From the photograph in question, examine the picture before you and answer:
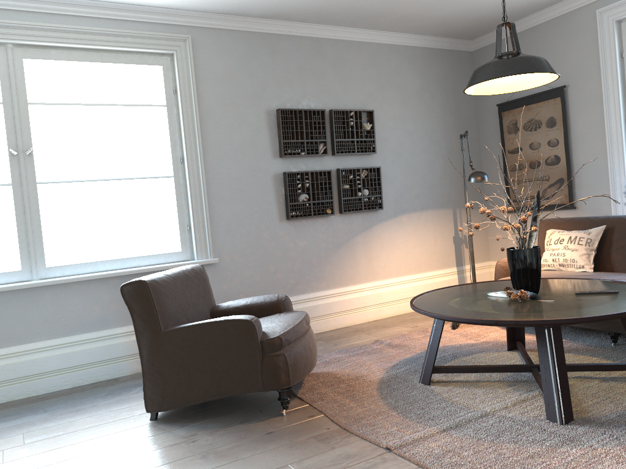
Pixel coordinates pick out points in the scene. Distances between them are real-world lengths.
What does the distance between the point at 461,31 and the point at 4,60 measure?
13.4ft

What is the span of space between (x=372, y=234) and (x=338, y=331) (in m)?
1.00

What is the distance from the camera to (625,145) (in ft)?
15.0

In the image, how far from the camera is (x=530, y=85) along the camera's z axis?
3150mm

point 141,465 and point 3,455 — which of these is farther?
point 3,455

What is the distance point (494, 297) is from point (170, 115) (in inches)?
110

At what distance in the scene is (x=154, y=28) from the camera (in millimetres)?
4200

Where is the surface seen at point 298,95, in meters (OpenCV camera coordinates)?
(-0.13, -1.20, 4.82)

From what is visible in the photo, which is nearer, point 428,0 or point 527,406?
point 527,406

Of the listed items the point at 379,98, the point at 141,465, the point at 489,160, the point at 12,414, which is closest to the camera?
the point at 141,465

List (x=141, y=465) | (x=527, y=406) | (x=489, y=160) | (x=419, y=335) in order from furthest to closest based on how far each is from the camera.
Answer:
(x=489, y=160) > (x=419, y=335) > (x=527, y=406) > (x=141, y=465)

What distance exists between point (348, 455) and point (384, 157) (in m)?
3.42

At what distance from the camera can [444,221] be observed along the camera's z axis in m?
5.64

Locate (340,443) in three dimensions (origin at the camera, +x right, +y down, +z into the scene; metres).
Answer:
(0.13, 0.97, 2.48)

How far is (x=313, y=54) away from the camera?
4899 millimetres

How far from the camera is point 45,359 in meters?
3.74

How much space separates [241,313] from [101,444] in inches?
44.1

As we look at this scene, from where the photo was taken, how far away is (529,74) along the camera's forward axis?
312 cm

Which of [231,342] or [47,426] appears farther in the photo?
[47,426]

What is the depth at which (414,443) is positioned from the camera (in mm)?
2379

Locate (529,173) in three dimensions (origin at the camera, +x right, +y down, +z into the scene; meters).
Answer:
(2.14, -0.57, 5.36)

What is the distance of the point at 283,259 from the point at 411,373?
1.73 meters

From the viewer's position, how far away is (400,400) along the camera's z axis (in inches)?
115
